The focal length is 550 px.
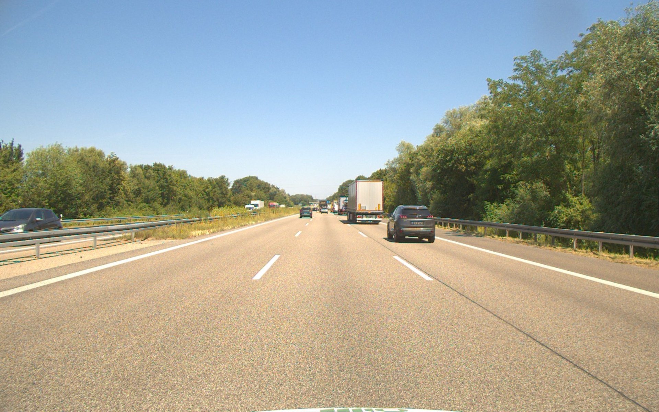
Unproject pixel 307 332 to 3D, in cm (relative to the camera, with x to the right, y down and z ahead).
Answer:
(-34, 150, 671)

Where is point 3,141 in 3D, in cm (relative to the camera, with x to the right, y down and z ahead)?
(-3603, -631, 6030)

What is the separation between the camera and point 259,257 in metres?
16.7

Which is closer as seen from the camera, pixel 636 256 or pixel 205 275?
pixel 205 275

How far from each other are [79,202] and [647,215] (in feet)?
197

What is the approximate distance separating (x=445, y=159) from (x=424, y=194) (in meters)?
19.8

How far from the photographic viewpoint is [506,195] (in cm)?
4264

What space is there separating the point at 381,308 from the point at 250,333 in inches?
97.2

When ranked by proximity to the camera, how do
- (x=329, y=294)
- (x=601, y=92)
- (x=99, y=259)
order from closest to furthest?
(x=329, y=294) < (x=99, y=259) < (x=601, y=92)

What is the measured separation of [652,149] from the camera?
68.8 feet

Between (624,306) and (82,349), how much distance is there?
7.79m

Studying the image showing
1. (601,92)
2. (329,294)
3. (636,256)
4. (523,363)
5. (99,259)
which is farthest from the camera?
(601,92)

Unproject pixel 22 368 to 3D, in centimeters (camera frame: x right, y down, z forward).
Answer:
(-292, 147, 518)

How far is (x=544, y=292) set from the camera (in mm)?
10217

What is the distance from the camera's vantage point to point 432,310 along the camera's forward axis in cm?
819

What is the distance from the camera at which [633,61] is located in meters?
21.3

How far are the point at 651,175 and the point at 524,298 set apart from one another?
15.2 m

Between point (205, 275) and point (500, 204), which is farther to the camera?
point (500, 204)

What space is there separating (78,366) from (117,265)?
9394 mm

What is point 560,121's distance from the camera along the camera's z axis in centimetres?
3457

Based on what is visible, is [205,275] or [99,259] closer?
[205,275]

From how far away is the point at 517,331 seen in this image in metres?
6.88

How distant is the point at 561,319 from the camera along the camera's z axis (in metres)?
7.67
